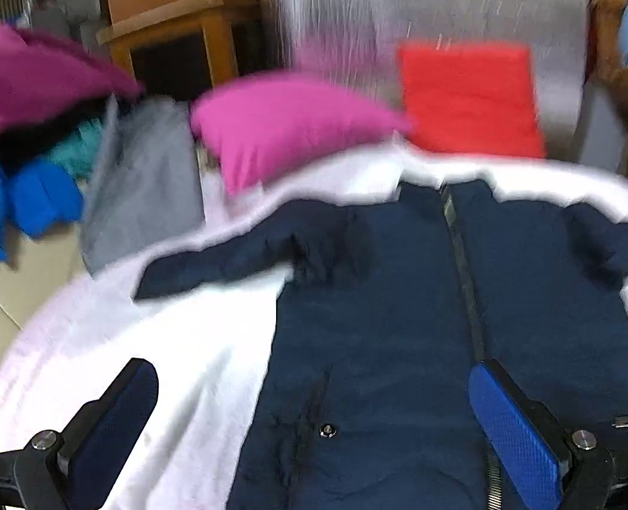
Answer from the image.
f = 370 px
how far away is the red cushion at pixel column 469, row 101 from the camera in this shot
Around 34 inches.
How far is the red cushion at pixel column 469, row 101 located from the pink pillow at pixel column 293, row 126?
Around 21 inches.
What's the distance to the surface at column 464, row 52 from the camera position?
Around 34 inches.
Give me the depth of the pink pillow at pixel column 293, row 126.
Around 24 inches.
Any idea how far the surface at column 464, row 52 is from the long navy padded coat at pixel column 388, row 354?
Around 36 inches.
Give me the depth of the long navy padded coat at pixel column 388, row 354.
Around 15 inches.
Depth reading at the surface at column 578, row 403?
Around 11 inches.
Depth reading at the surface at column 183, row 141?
Around 29 inches.
